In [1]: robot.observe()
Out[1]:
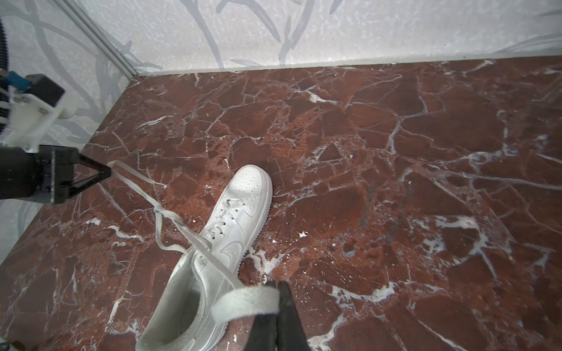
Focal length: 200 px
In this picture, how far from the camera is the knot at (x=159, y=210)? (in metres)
0.425 m
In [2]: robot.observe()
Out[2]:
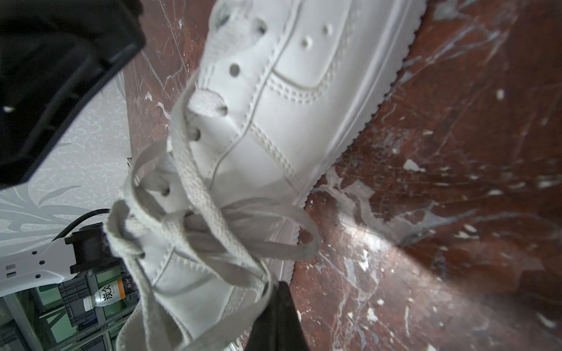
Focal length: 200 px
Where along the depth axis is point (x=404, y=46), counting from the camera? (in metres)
0.082 m
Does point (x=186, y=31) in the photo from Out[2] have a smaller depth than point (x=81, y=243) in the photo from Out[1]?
yes
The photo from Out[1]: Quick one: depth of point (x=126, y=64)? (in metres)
0.721 m
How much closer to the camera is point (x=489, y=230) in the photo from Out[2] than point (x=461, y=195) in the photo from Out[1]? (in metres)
0.224 m
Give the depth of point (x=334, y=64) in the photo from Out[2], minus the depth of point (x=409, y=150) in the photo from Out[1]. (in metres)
-0.286 m
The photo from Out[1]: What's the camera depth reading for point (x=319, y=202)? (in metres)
0.353 m
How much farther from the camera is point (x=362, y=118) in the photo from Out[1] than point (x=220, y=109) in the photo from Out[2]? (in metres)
0.336 m
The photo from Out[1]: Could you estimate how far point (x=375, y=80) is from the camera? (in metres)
0.439 m
